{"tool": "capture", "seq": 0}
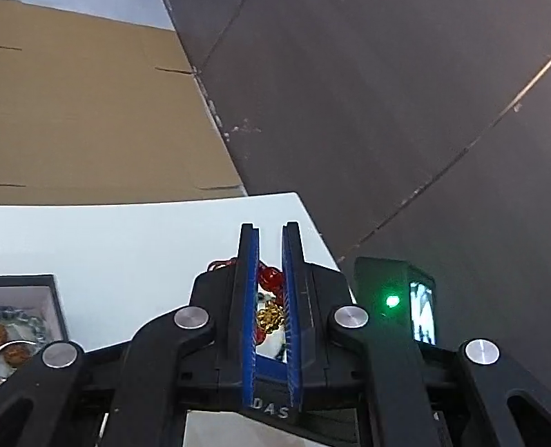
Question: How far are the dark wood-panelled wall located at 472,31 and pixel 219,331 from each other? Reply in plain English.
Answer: I'd say 76.1 cm.

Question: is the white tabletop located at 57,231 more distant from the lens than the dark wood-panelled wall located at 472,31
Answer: no

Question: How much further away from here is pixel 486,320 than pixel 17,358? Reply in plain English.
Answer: Close to 46.2 cm.

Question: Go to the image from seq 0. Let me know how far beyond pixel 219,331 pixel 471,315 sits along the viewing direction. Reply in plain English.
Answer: Pixel 471,315 sits 62.8 cm further back.

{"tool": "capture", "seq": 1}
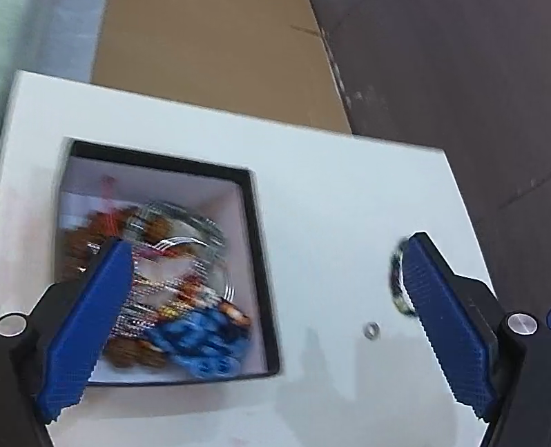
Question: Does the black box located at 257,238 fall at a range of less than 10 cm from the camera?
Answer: no

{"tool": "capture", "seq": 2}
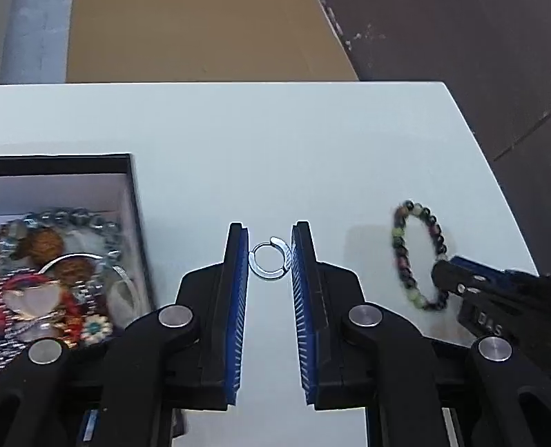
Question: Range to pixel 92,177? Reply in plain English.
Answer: It's roughly 17.1 cm from the lens.

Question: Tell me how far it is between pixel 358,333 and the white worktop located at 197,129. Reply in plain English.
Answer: Close to 20.6 cm.

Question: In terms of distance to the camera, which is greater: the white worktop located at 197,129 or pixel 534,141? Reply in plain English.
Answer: I think pixel 534,141.

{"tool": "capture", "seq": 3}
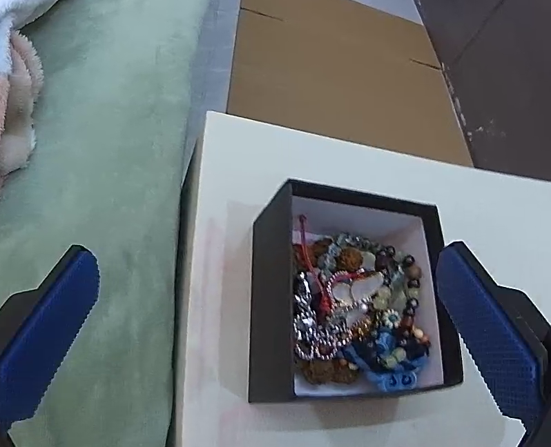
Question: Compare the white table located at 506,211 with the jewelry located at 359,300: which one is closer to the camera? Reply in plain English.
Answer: The jewelry is closer.

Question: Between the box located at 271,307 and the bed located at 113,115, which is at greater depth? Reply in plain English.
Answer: The bed sits farther back.

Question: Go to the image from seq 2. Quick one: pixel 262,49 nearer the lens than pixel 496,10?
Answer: no

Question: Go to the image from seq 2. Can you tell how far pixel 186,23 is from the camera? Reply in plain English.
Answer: 88.7 cm or so.

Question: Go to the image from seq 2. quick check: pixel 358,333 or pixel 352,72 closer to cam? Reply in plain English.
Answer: Pixel 358,333, it seems.

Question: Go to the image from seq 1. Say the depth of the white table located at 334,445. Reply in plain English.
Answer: Close to 26.1 cm.

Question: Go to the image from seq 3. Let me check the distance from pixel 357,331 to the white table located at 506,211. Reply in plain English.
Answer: 23.6 cm or so.

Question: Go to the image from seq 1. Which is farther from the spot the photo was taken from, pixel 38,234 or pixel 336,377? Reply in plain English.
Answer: Pixel 336,377 lies farther out.

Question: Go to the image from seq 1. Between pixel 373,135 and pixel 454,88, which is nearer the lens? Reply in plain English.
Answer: That's pixel 454,88.

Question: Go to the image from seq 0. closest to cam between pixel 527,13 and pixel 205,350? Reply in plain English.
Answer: Pixel 205,350 is in front.

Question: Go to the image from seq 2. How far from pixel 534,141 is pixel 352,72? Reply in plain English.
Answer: About 53.7 cm, straight-line.

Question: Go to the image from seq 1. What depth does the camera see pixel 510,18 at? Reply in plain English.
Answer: Estimated at 71.5 cm.

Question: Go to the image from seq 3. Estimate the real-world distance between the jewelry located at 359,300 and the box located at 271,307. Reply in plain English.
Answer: Approximately 5.3 cm.

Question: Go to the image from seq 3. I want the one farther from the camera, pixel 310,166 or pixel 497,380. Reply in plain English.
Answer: I'd go with pixel 310,166.

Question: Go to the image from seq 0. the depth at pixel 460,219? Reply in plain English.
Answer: 71.5 cm or so.

